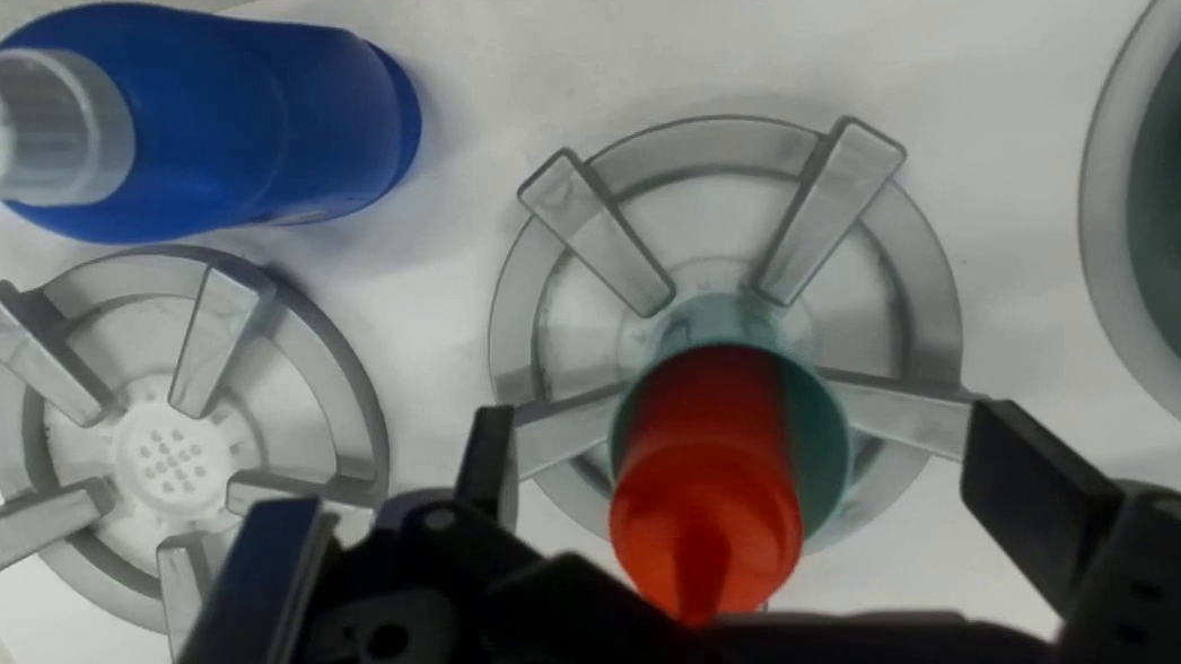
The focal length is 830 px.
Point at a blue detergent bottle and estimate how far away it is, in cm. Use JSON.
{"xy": [157, 123], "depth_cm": 14.1}
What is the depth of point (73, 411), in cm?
24.6
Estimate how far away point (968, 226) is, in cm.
22.7
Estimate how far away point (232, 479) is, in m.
0.247
